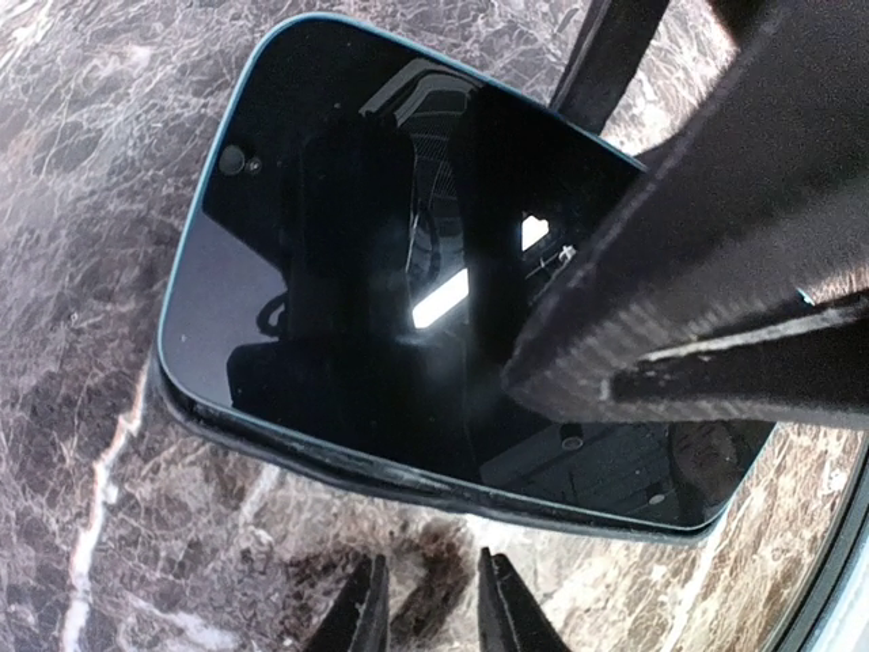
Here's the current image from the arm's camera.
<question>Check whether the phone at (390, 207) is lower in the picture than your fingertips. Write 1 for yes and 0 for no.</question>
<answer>0</answer>
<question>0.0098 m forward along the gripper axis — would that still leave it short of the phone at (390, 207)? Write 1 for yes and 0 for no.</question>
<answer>1</answer>
